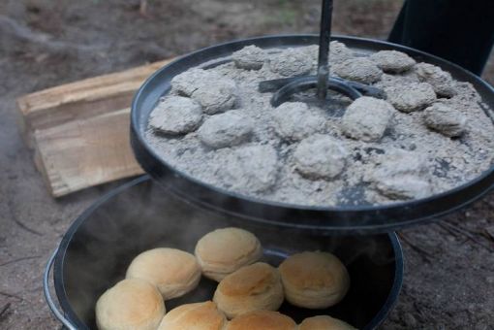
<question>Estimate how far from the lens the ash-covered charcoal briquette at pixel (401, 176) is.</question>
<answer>22.9 inches.</answer>
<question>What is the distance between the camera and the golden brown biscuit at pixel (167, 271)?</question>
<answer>31.0 inches.</answer>
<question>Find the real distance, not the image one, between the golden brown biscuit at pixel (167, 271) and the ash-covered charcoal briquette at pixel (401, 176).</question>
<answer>11.8 inches.</answer>
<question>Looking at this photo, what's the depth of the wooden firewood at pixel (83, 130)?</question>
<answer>38.7 inches.</answer>
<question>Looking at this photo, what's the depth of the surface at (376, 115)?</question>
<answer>24.4 inches.</answer>
